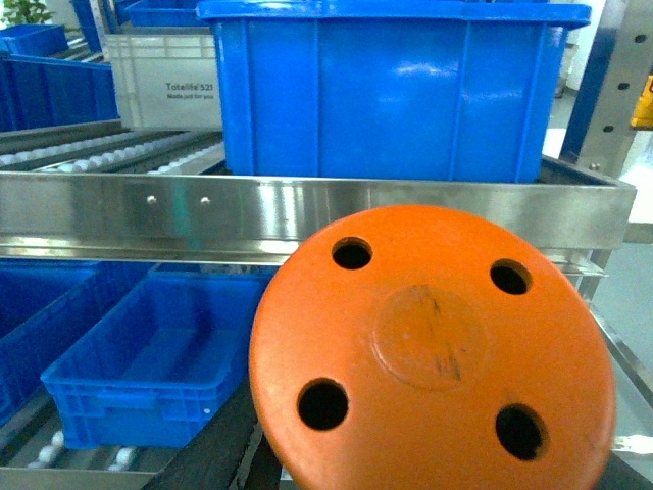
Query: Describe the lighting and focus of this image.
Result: Brightly lit and mostly in focus
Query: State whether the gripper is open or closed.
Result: It can't be determined, because no gripper fingers or jaws are clearly visible.
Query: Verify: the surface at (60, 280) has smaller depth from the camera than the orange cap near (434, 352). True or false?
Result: False.
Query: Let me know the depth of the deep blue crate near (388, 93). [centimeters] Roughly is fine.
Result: Around 39 cm.
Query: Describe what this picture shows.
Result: A round orange part with four dark holes appears up close in front of a metal roller rack holding blue plastic bins and a pale box.
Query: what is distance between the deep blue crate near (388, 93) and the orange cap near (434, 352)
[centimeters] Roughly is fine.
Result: Around 36 cm.
